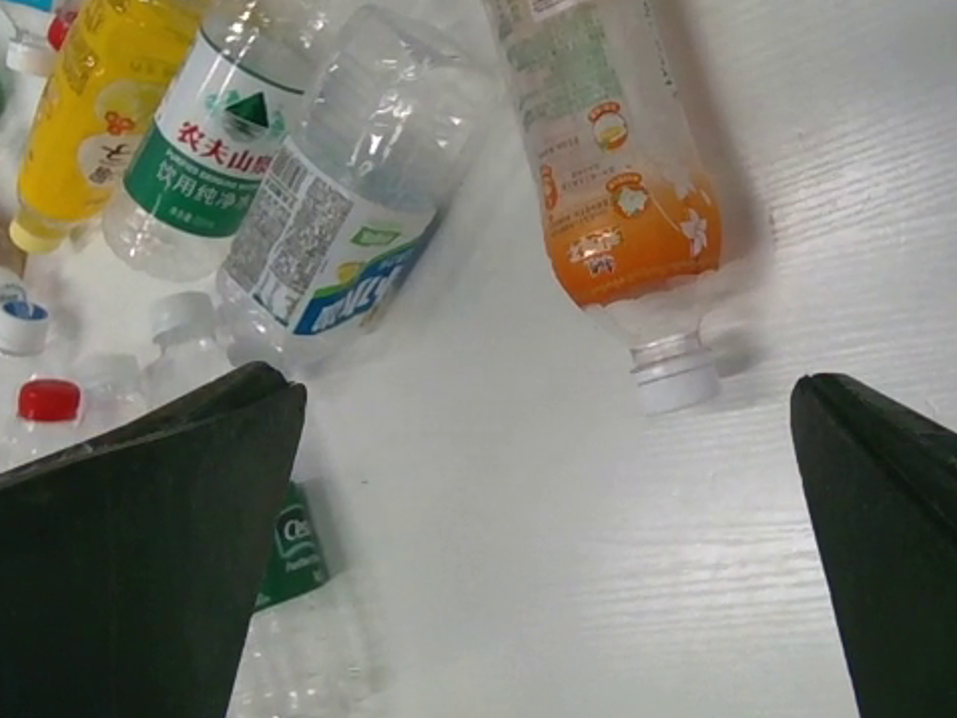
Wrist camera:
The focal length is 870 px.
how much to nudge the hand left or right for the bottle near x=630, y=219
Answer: 27 mm to the right
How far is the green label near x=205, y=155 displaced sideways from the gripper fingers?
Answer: 165 mm to the left
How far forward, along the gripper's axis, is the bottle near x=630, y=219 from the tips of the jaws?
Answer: 119 mm
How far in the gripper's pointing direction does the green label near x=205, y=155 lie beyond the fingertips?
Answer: 221 mm
